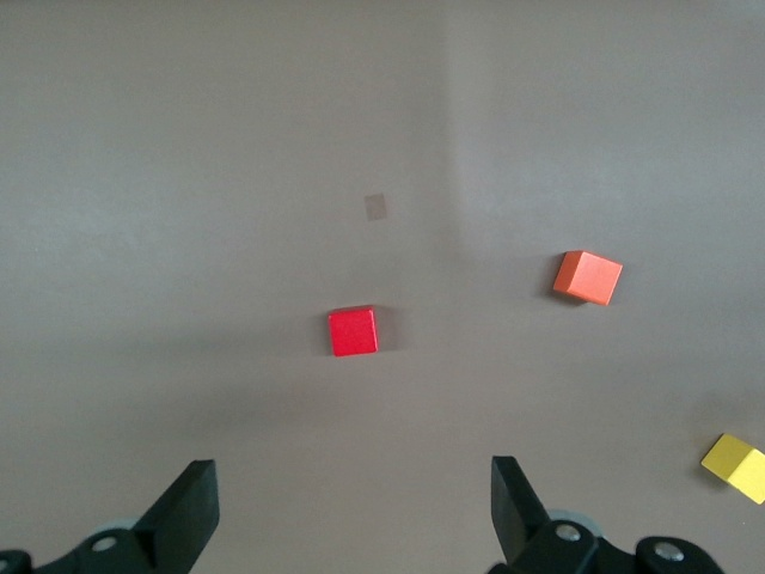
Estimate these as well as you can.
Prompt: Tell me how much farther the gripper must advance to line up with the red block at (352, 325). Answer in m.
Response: 0.353

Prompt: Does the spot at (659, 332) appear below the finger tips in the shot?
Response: No.

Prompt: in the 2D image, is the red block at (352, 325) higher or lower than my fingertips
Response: Higher.

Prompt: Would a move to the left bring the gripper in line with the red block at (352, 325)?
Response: Yes.

